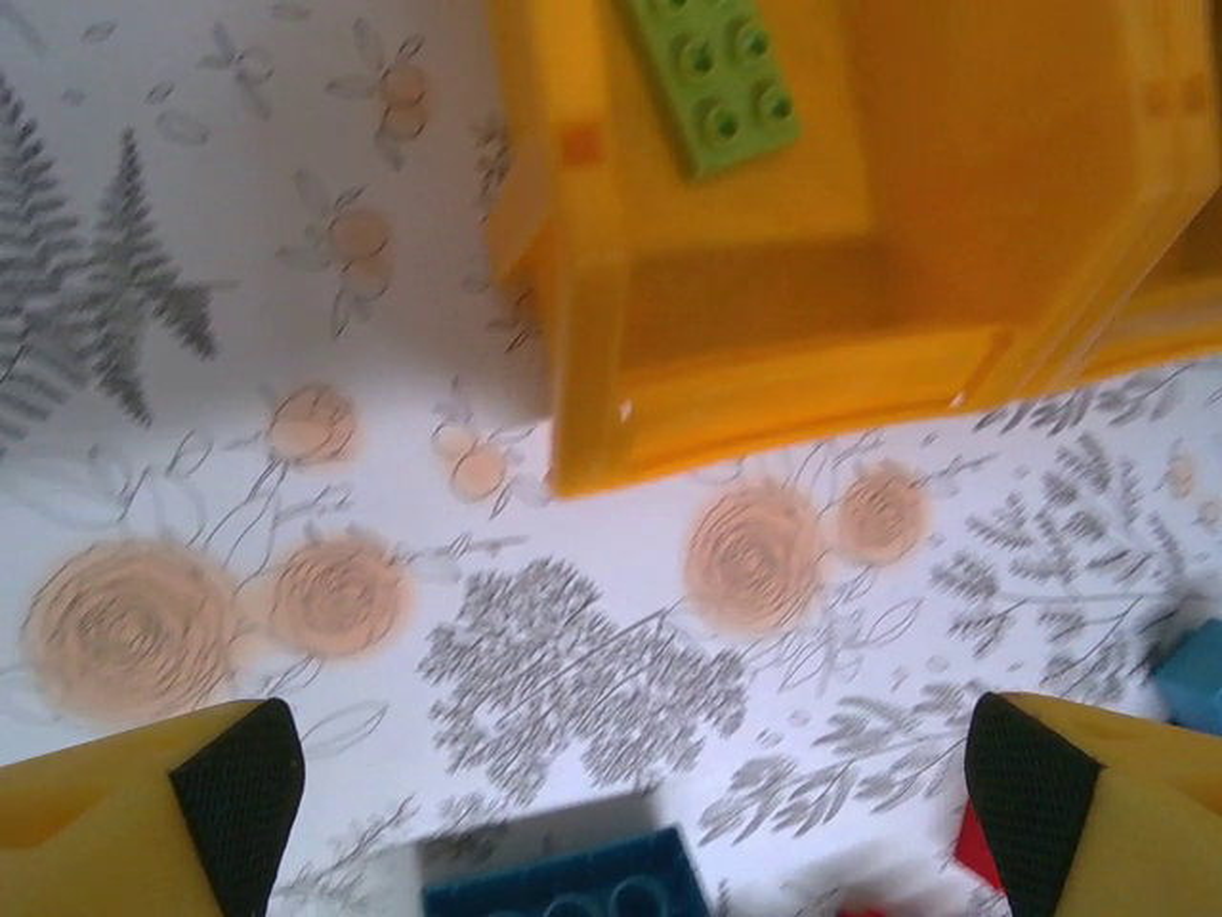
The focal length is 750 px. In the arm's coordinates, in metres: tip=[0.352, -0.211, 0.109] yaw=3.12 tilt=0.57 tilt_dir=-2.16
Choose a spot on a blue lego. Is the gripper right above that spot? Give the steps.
Blue lego: pixel (638, 877)
Going straight down, the gripper lands at: (508, 609)
Error right in the picture ≈ 0.026 m
Error up in the picture ≈ -0.060 m
Picture right, in the arm's axes = (cos(yaw), sin(yaw)) = (cos(3.12), sin(3.12)) = (-1.000, 0.022)
Picture up, in the arm's axes = (-sin(yaw), cos(yaw)) = (-0.022, -1.000)
Move = error right × picture right + error up × picture up = 0.026 × (-1.000, 0.022) + (-0.060) × (-0.022, -1.000) = (-0.025, 0.061) m
New position = tip + move = (0.352, -0.211) + (-0.025, 0.061) = (0.327, -0.150) m
Length of the move = √((-0.025)² + 0.061²) = 0.066 m
Lined up (within 0.02 m)? 0.066 ≥ 0.02, so no
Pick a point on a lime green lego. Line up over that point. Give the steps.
Lime green lego: pixel (718, 77)
Going straight down, the gripper lands at: (508, 609)
Error right in the picture ≈ 0.052 m
Error up in the picture ≈ 0.130 m
Picture right, in the arm's axes = (cos(yaw), sin(yaw)) = (cos(3.12), sin(3.12)) = (-1.000, 0.022)
Picture up, in the arm's axes = (-sin(yaw), cos(yaw)) = (-0.022, -1.000)
Move = error right × picture right + error up × picture up = 0.052 × (-1.000, 0.022) + 0.130 × (-0.022, -1.000) = (-0.055, -0.129) m
New position = tip + move = (0.352, -0.211) + (-0.055, -0.129) = (0.297, -0.340) m
Length of the move = √((-0.055)² + (-0.129)²) = 0.140 m
Lined up to begin with (within 0.02 m)? 0.140 ≥ 0.02, so no
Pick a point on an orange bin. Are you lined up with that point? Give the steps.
Orange bin: pixel (1003, 157)
Going straight down, the gripper lands at: (508, 609)
Error right in the picture ≈ 0.105 m
Error up in the picture ≈ 0.102 m
Picture right, in the arm's axes = (cos(yaw), sin(yaw)) = (cos(3.12), sin(3.12)) = (-1.000, 0.022)
Picture up, in the arm's axes = (-sin(yaw), cos(yaw)) = (-0.022, -1.000)
Move = error right × picture right + error up × picture up = 0.105 × (-1.000, 0.022) + 0.102 × (-0.022, -1.000) = (-0.107, -0.100) m
New position = tip + move = (0.352, -0.211) + (-0.107, -0.100) = (0.245, -0.311) m
Length of the move = √((-0.107)² + (-0.100)²) = 0.146 m
Lined up (within 0.02 m)? 0.146 ≥ 0.02, so no
